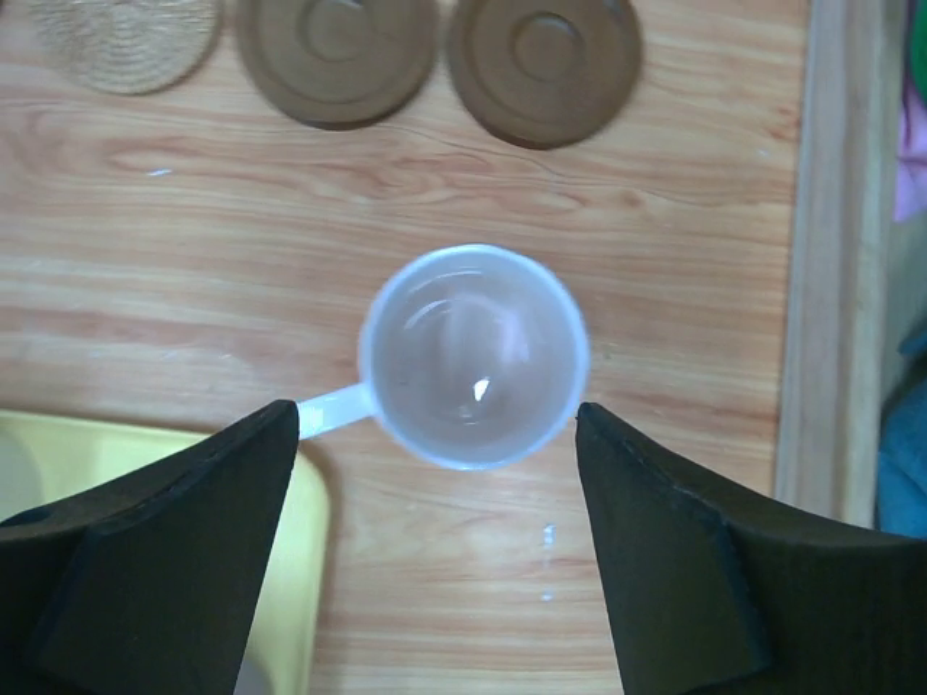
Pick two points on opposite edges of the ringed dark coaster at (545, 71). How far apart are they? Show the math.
True size ≈ 10.2 cm
Edge pixels: (452, 74), (638, 74)
Size in the image = 638 - 452 = 186 px
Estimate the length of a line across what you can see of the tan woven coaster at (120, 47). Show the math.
True size ≈ 8.7 cm
Edge pixels: (44, 47), (210, 47)
Size in the image = 210 - 44 = 166 px
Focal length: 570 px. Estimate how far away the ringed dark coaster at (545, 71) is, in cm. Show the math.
Distance from the camera = focal length * true size / size in the image = 570 * 10.2 / 186 = 31.3 cm
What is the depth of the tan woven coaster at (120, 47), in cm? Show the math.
Distance from the camera = focal length * true size / size in the image = 570 * 8.7 / 166 = 29.9 cm
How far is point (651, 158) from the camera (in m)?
0.319
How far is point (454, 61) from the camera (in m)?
0.306
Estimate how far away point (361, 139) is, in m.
0.309
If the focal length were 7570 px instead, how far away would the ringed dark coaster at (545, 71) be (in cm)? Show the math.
Distance from the camera = focal length * true size / size in the image = 7570 * 10.2 / 186 = 415.1 cm
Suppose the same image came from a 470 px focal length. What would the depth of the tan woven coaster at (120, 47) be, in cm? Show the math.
Distance from the camera = focal length * true size / size in the image = 470 * 8.7 / 166 = 24.6 cm
